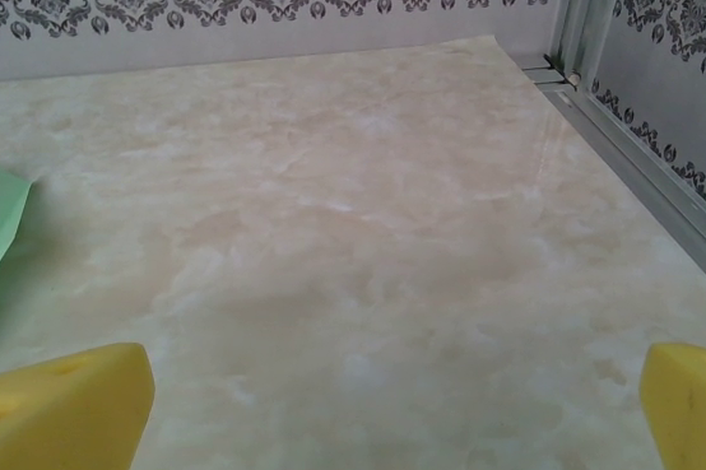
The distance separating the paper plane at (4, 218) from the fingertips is 271 mm.
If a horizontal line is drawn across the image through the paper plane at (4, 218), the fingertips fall below it.
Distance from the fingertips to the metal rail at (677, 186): 322 mm.
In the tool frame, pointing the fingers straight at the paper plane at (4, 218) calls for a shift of 209 mm left and 62 mm down.
